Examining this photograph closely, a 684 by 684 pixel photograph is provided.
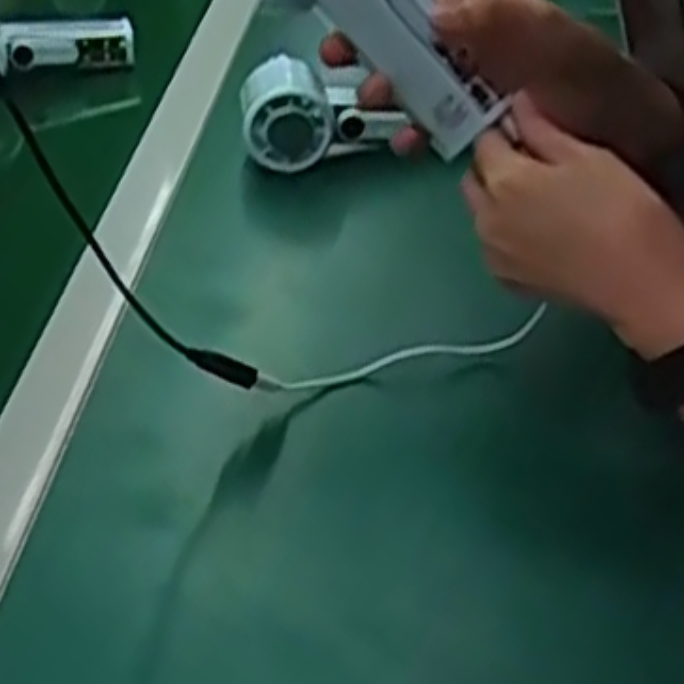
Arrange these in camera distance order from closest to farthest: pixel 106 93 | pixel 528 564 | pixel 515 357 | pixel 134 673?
pixel 134 673 → pixel 528 564 → pixel 515 357 → pixel 106 93

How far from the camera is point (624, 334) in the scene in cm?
50.5

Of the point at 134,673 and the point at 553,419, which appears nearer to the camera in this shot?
the point at 134,673

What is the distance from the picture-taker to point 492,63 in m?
0.590

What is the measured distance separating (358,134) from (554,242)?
28.2 centimetres

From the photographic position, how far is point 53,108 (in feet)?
3.011

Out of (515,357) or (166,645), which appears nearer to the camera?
(166,645)

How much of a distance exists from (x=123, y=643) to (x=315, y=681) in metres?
0.082

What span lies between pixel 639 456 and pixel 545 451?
1.98 inches

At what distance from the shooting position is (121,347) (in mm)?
584

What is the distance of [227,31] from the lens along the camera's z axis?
870 millimetres

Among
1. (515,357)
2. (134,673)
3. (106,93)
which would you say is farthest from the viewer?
(106,93)

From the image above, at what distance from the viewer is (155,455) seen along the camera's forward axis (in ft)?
1.784

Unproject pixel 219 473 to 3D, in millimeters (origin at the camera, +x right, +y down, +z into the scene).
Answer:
(-58, 62, 554)

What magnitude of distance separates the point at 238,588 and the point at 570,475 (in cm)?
15.9

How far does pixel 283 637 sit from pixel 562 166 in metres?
0.227

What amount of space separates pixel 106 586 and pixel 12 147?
540mm

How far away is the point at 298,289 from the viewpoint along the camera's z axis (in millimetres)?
696

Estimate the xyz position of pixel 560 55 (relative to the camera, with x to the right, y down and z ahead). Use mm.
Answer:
(98, -128, 547)

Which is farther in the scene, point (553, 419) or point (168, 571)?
point (553, 419)

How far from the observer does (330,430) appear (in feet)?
1.885

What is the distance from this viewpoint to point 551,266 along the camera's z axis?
0.497 m

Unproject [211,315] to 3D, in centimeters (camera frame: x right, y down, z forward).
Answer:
(-7.2, -1.4, 65.7)
